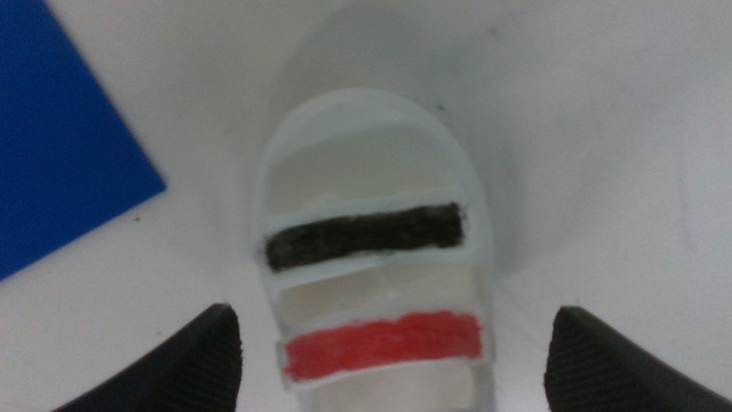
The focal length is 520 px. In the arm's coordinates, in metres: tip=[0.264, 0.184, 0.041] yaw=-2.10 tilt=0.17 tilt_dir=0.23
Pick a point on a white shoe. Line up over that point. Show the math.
White shoe: pixel (373, 263)
Going straight down, the gripper lands at: (395, 342)
Error right in the picture ≈ -0.004 m
Error up in the picture ≈ 0.019 m
Picture right, in the arm's axes = (cos(yaw), sin(yaw)) = (cos(-2.10), sin(-2.10)) = (-0.505, -0.863)
Picture up, in the arm's axes = (-sin(yaw), cos(yaw)) = (0.863, -0.505)
Move = error right * picture right + error up * picture up = -0.004 * (-0.505, -0.863) + 0.019 * (0.863, -0.505) = (0.018, -0.006) m
Target = tip + move = (0.264, 0.184) + (0.018, -0.006) = (0.282, 0.178) m
Distance to move = sqrt(0.018^2 + (-0.006)^2) = 0.019 m
Lined up before the move (within 0.02 m)? 0.019 < 0.02, so yes
